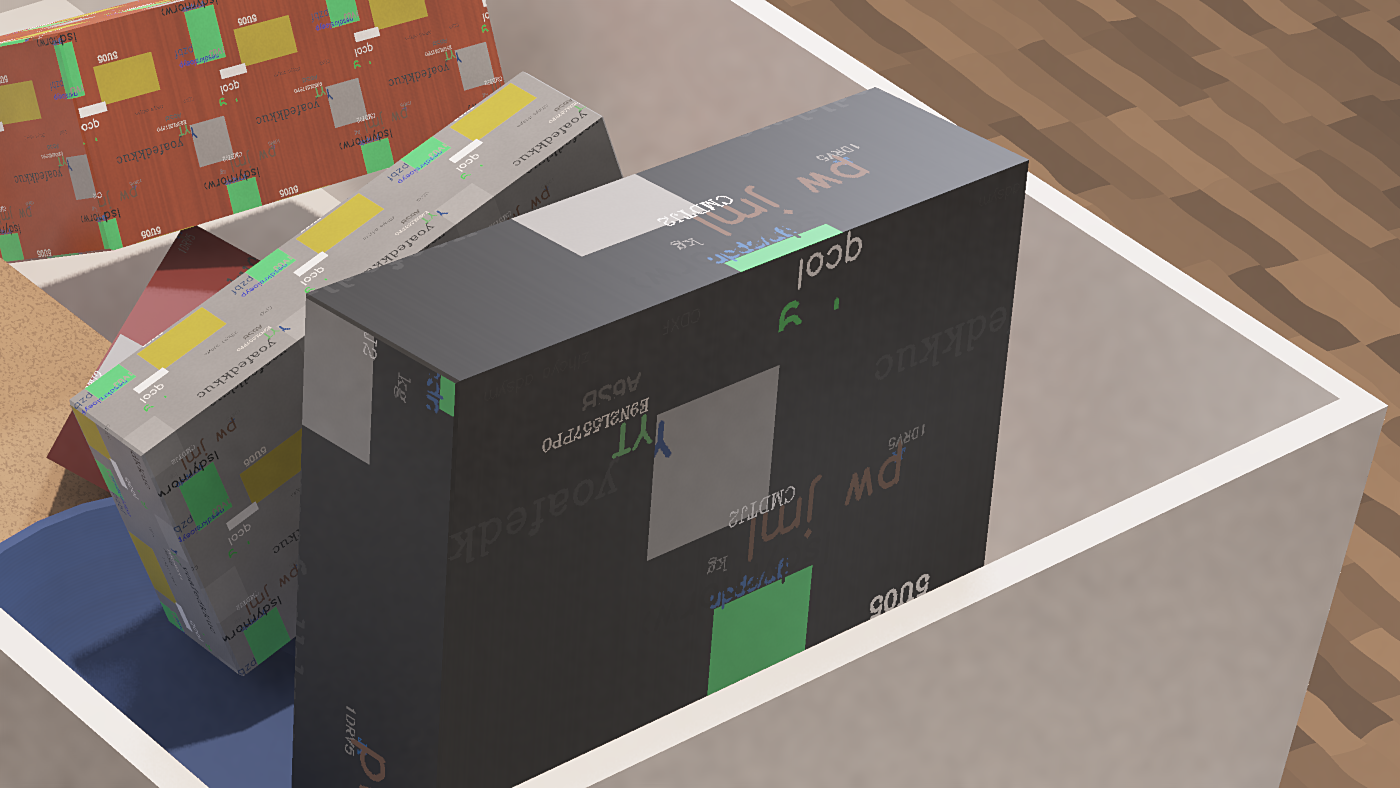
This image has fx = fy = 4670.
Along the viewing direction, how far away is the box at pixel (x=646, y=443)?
Somewhere near 1.21 m.
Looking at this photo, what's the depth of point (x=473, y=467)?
It's about 1.17 m away.
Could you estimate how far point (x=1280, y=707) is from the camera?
Somewhere near 1.38 m.
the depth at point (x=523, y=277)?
The camera is 1.20 m from point (x=523, y=277).
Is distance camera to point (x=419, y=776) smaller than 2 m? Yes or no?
Yes
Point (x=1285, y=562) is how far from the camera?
1.34 m.
